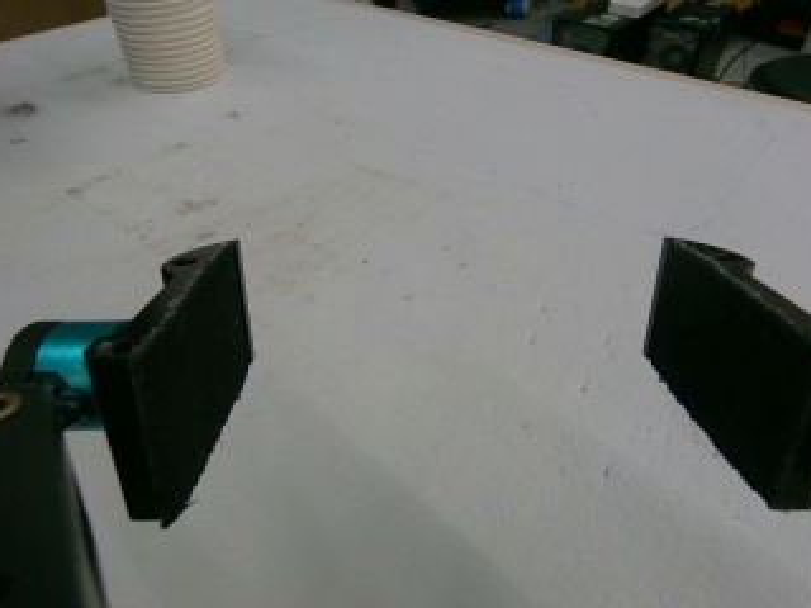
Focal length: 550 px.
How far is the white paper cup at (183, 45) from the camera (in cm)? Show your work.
True size ~ 6.8 cm
Opposite edges: (122, 45), (221, 45)
Size in pixels = 221 - 122 = 99 px
Distance = focal length * true size / size in pixels = 550 * 6.8 / 99 = 37.8 cm
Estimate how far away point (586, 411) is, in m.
0.19
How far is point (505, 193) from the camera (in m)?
0.29
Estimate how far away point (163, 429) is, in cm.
7.7
